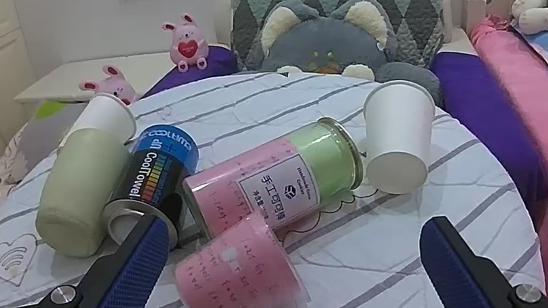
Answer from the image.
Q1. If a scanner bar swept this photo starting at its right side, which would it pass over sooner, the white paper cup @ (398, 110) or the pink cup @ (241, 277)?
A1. the white paper cup

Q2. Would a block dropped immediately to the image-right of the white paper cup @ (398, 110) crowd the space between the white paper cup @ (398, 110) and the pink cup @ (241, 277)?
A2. no

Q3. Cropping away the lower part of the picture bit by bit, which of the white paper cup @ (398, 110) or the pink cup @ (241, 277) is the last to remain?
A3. the white paper cup

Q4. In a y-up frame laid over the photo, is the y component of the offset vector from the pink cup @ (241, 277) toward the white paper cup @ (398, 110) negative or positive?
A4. positive

